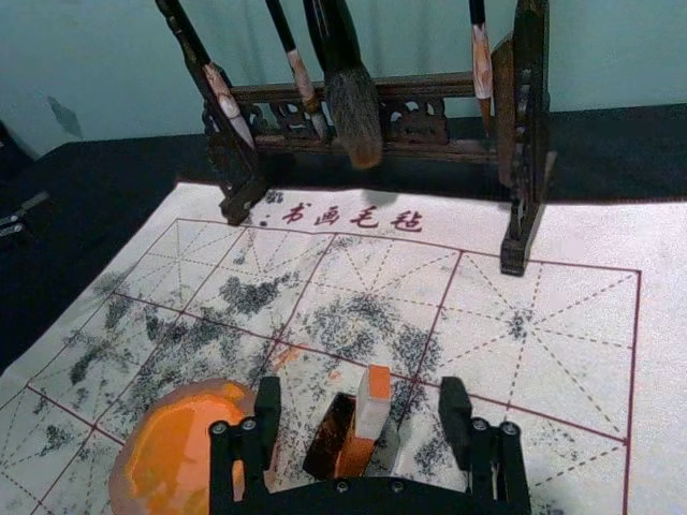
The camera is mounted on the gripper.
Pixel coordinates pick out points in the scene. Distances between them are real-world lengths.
The distance from the spot at pixel (48,458) to the spot at pixel (673,152) is 18 in.
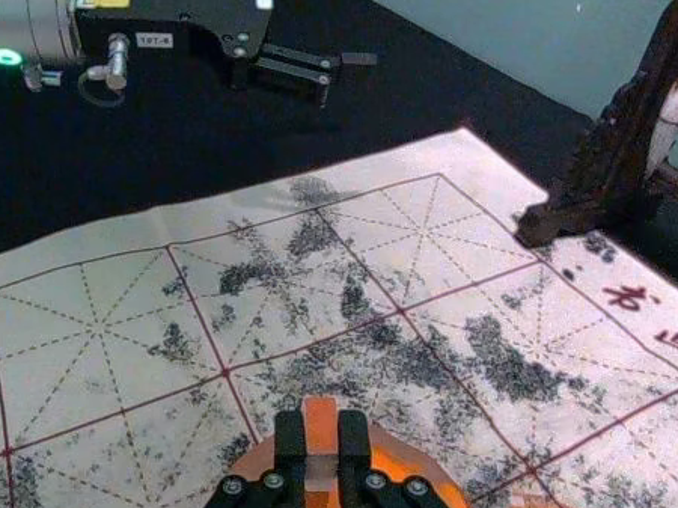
The distance from the spot at pixel (573,504) to the spot at pixel (51,229) is 12 in.
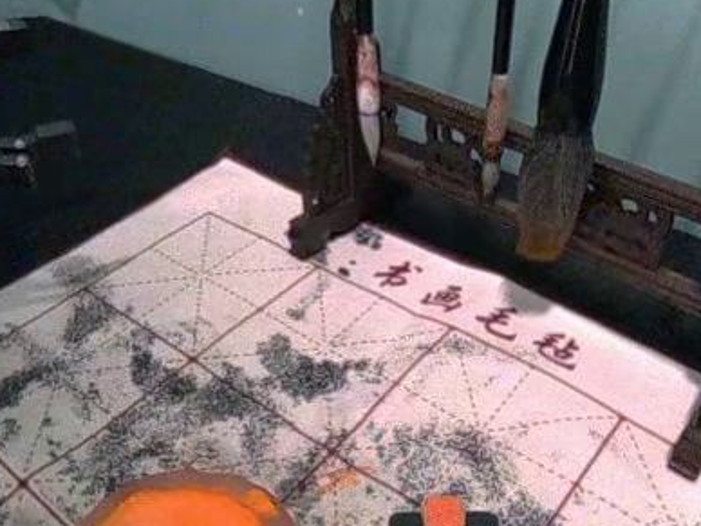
The distance from the spot at pixel (233,100) to the spot at pixel (315,178) is 9 in.
